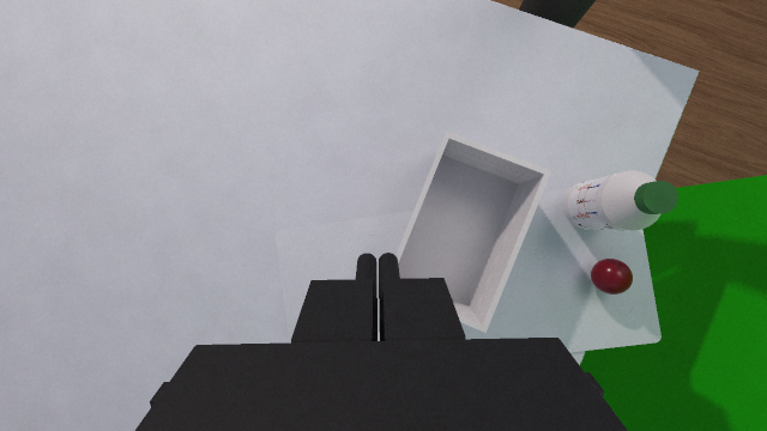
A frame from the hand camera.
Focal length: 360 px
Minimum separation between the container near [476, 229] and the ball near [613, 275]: 11.1 cm
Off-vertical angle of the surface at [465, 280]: 90 degrees
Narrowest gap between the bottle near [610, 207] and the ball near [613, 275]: 3.6 cm
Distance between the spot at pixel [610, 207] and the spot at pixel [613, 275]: 10.1 cm
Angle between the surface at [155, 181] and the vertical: 90 degrees
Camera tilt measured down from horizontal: 85 degrees
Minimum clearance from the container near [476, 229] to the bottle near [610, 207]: 5.5 cm
